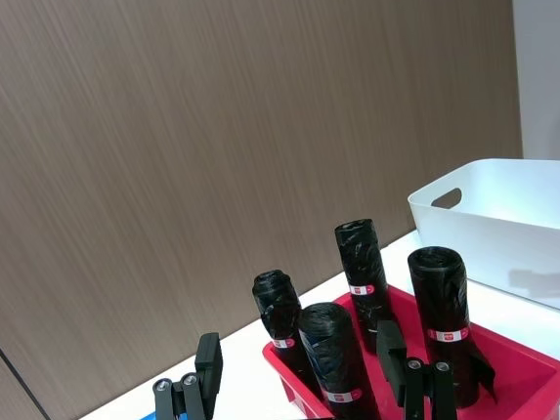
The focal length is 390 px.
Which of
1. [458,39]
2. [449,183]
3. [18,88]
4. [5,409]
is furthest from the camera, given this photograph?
[458,39]

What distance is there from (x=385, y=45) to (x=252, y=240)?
1.287 feet

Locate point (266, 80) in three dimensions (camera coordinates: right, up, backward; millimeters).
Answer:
(-20, 189, -562)

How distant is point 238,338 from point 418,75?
21.47 inches

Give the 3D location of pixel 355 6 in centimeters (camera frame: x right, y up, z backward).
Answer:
(11.8, 32.1, -60.4)

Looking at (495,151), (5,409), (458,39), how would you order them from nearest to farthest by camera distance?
(5,409), (458,39), (495,151)

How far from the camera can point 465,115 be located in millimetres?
755

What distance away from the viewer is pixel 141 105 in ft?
1.624

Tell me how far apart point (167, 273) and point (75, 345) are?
14.9 centimetres

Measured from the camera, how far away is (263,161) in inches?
22.93

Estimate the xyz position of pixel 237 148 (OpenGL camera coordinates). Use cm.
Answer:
(-6.1, 8.9, -56.2)

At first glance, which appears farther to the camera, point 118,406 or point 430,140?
point 430,140

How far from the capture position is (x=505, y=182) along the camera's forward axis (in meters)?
0.640

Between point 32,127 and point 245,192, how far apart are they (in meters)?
0.280

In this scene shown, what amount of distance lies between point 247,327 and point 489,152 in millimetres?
611

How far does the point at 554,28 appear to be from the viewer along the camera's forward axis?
71.5cm

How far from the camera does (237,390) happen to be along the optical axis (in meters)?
0.492

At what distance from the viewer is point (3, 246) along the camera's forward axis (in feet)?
1.490

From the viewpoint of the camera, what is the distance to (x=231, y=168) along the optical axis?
562mm

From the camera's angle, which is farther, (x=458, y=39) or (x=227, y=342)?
(x=458, y=39)

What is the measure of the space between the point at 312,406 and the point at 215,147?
0.355m

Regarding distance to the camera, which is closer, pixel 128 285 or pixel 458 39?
pixel 128 285

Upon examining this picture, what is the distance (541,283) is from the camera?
1.459 feet
